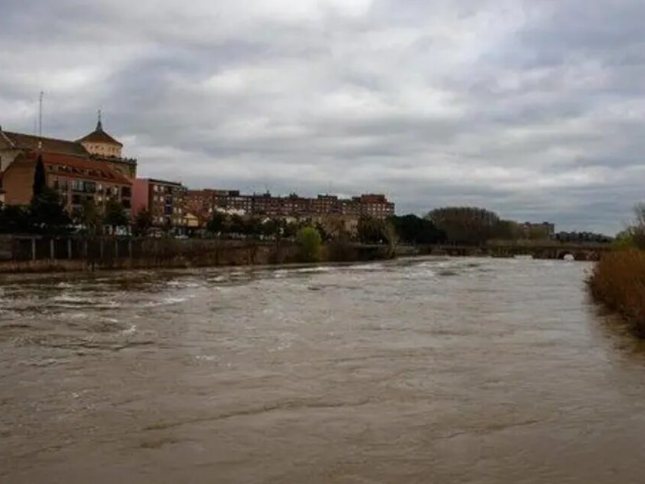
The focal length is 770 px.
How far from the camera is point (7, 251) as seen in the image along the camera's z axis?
6445 cm

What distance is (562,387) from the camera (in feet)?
51.8

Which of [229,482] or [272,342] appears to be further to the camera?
[272,342]

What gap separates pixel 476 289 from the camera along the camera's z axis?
155 feet

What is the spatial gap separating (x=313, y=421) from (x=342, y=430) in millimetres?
724

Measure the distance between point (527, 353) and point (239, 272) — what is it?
5296 centimetres

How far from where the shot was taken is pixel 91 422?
1229 centimetres

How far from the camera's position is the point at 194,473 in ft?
32.1

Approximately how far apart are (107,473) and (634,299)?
21656 mm

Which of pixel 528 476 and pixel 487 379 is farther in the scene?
pixel 487 379

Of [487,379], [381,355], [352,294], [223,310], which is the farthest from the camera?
[352,294]

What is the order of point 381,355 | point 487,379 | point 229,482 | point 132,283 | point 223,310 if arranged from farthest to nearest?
1. point 132,283
2. point 223,310
3. point 381,355
4. point 487,379
5. point 229,482

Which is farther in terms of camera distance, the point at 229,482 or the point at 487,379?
the point at 487,379

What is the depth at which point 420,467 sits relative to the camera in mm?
10174

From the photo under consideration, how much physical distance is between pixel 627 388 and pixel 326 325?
12690 millimetres

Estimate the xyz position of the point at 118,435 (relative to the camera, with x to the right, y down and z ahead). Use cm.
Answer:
(-306, 291, 1151)

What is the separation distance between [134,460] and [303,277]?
52327 mm

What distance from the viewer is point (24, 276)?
5812 cm

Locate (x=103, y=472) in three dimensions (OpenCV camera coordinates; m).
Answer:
(-2.79, 2.93, 9.77)

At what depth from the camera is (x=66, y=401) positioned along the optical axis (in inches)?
544

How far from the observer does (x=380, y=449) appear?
1096cm

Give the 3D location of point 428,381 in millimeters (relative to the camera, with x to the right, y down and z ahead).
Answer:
(2203, 2908, 16153)

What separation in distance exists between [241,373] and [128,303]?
774 inches
